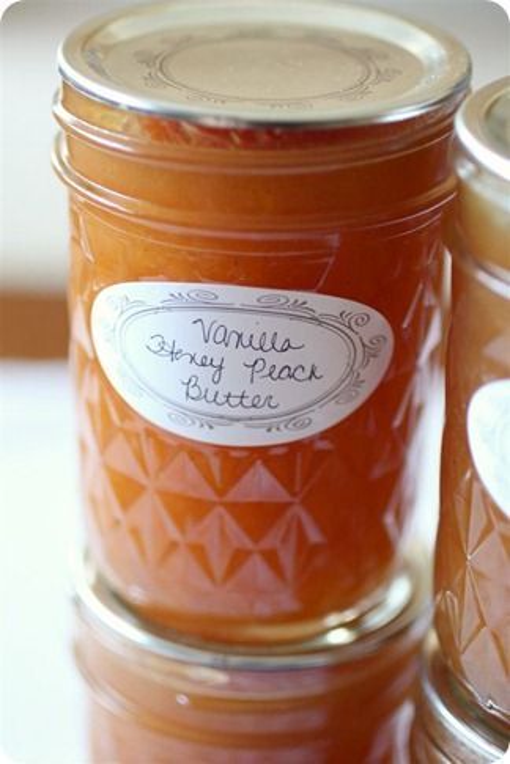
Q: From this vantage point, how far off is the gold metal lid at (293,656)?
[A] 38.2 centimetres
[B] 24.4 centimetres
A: A
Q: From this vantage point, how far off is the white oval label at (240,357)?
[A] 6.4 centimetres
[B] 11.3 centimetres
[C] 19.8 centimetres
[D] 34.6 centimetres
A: D
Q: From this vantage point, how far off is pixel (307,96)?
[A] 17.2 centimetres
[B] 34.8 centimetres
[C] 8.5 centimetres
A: B
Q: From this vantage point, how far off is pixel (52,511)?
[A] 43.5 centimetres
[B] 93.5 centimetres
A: A
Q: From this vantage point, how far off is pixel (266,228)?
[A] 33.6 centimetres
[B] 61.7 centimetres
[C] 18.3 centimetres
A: A
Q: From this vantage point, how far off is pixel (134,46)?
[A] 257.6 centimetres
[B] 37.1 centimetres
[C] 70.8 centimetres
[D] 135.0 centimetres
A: B
